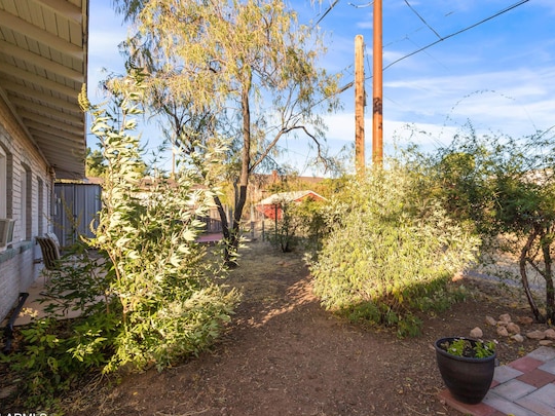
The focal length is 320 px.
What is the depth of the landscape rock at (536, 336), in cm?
381.6
